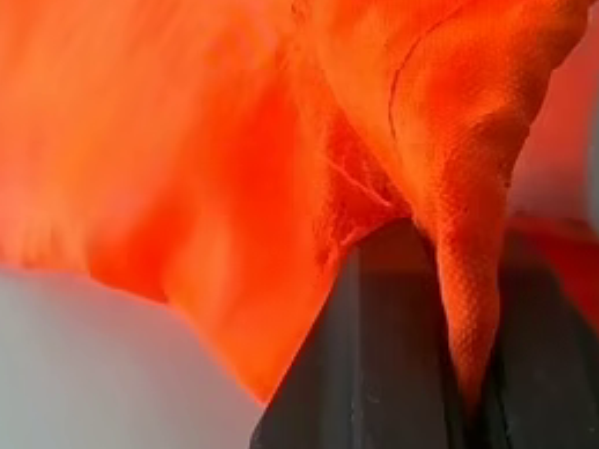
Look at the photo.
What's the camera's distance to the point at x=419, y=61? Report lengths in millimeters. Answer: about 82 millimeters
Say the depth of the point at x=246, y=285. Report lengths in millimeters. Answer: about 126 millimeters
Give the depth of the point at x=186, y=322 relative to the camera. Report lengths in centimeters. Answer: about 13.6 centimeters
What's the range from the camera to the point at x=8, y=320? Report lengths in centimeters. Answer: about 16.3 centimeters
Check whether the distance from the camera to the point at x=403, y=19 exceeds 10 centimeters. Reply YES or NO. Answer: NO
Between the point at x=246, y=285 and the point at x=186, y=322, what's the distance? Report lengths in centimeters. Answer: about 1.5 centimeters
